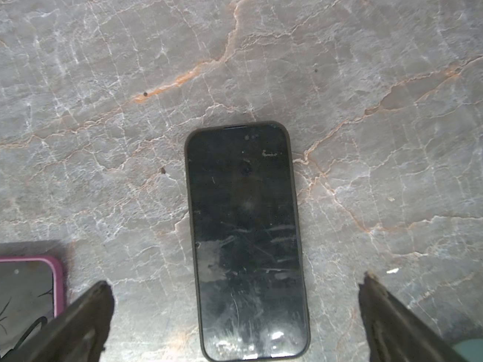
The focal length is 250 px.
Input: To push the purple-rimmed phone off the farther of the photo's left and right edges, which side of it do I poke, right or left?
Output: left
Input: Which direction, right or left, would a camera pan that heads away from the purple-rimmed phone?
Output: right
